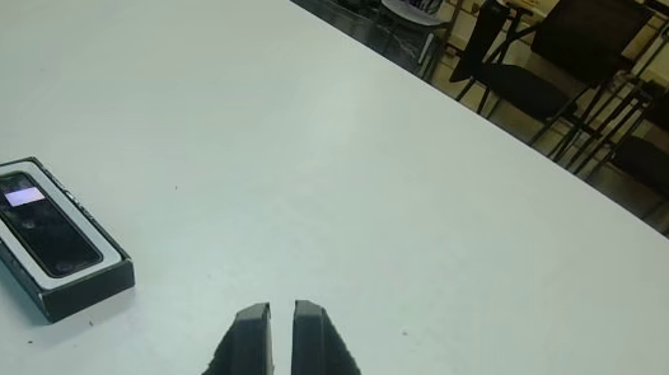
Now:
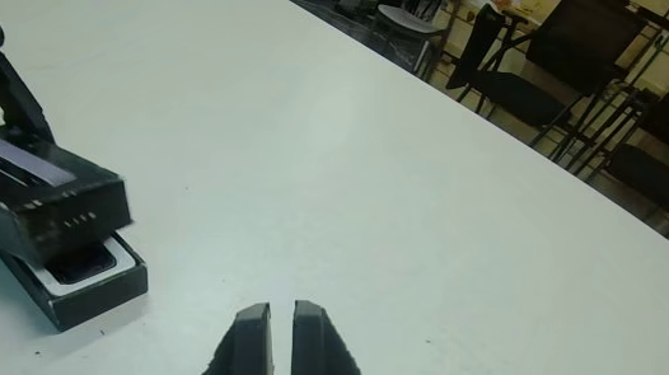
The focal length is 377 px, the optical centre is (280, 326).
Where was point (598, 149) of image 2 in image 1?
[604, 141]
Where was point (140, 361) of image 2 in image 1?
[127, 351]
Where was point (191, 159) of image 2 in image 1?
[182, 156]
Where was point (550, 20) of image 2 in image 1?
[555, 12]
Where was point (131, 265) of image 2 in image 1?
[117, 259]
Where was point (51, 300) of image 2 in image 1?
[41, 293]
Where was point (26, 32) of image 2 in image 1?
[23, 32]
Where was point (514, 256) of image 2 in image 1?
[503, 249]
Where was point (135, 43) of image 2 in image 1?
[130, 41]
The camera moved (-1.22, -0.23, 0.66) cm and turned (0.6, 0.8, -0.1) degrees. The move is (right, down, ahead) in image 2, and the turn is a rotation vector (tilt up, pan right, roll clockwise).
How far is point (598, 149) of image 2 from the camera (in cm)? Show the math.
In image 1: (604, 141)
Lens distortion: too large to triangulate
Depth ≈ 191.1 cm
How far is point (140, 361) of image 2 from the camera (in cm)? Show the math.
In image 1: (127, 351)
Lens distortion: small
Corrected for the turn = (127, 351) rotated by (-0.6, -0.8, 0.1) degrees = (121, 355)
Disparity in x = 121 - 140 = -19 px
Pixels from centre = 121 - 280 = -159 px
Depth = (focal length * move right - pixels from centre * move ahead) / disparity = (377 * (-1.22) - (-159) * 0.66) / (-19) = (-459.94 - (-104.94)) / (-19) = -355 / (-19) = 18.7 cm
